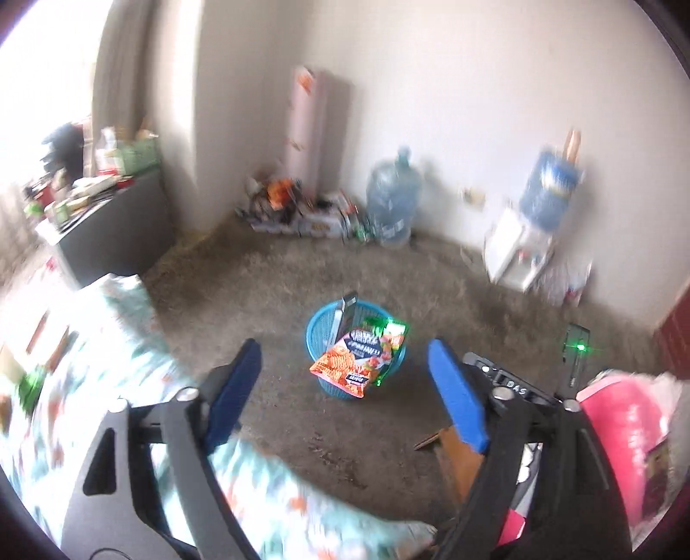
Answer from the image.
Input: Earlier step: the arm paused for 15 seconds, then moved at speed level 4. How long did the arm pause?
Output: The arm paused for 15 seconds.
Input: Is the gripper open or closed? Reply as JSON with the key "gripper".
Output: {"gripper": "open"}
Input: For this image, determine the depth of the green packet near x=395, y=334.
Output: About 66.1cm
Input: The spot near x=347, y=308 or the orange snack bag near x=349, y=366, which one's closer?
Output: The orange snack bag
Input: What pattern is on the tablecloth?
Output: a floral print
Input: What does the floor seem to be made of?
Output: The floor seems to be made of bare concrete.
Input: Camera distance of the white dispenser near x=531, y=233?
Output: About 104.6cm
